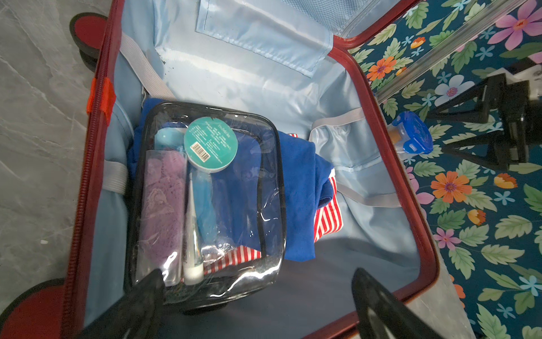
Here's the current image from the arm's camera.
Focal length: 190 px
Along the gripper's pointing direction, the blue garment located at 305,168 lies ahead of the fingertips by 17 cm.
To point straight at the luggage located at 258,57, the robot's hand shifts in its camera picture up.
Depth-wise, along the approach, the red-and-white striped cloth located at 328,219 lies in front of the fingers by 17 cm.
The side offset from the fingertips to the blue garment located at 305,168 works out to 7 cm to the right.
In camera coordinates, the luggage located at 258,57 has a depth of 36 cm.
The left/right gap between the gripper fingers and the red-and-white striped cloth located at 328,219 measures 11 cm to the right.
